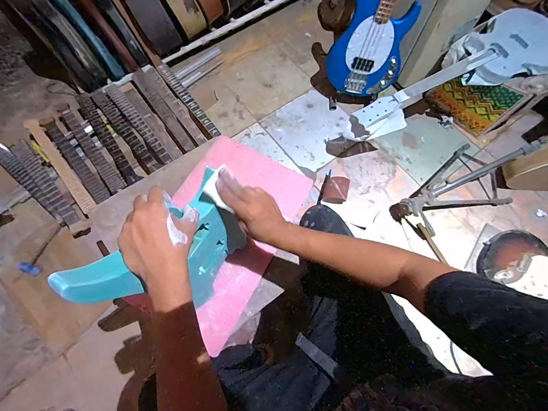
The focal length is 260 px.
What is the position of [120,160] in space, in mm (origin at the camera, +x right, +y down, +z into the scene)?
(-677, -199, 1165)

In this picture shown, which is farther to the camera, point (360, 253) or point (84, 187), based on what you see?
point (84, 187)

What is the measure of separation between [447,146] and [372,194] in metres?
0.480

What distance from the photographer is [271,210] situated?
48.8 cm

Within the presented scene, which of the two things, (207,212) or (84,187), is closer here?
(207,212)

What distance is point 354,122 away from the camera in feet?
3.425

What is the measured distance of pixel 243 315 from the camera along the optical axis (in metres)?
0.668

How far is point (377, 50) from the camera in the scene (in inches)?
44.24

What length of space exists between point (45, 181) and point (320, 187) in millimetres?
1181

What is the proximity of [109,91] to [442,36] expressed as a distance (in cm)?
149.5

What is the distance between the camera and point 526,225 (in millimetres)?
1183

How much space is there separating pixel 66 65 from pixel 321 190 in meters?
1.317

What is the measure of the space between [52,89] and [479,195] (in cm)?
223.0

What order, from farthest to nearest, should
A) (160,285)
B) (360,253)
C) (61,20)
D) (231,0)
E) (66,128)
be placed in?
(231,0)
(66,128)
(61,20)
(360,253)
(160,285)

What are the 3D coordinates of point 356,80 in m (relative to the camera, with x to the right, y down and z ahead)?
(0.383, -0.583, 1.230)

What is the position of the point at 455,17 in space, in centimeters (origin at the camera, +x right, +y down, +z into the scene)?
(71.6, -74.1, 104.3)

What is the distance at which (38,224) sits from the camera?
3.693ft

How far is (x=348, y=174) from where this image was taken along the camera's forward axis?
1.264 meters

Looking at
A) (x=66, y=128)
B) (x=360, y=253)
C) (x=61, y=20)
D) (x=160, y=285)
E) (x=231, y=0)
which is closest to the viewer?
(x=160, y=285)

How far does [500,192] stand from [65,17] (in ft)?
6.508

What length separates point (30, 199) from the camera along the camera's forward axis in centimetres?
113.1

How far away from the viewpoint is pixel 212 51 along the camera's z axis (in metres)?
1.451

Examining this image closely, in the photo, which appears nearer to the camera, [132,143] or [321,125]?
[132,143]
